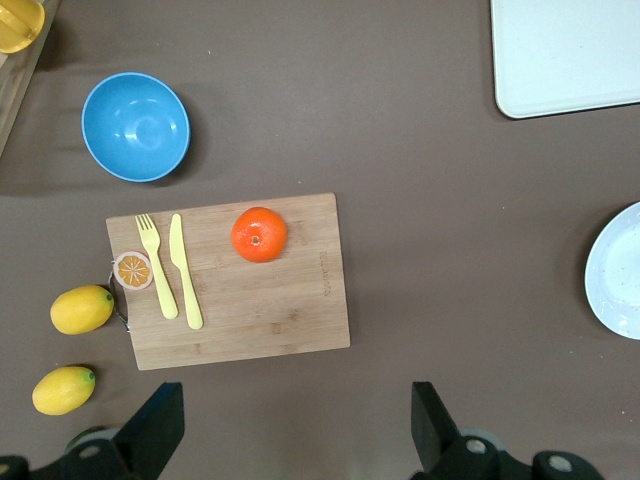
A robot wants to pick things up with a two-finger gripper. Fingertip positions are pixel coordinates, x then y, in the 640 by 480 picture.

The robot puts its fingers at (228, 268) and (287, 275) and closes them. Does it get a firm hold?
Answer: No

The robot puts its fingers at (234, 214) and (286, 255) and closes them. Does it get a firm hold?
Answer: Yes

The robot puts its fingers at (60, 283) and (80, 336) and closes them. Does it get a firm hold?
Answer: Yes

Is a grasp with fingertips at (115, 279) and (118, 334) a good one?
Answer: No

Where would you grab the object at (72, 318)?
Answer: [[70, 282], [105, 330]]

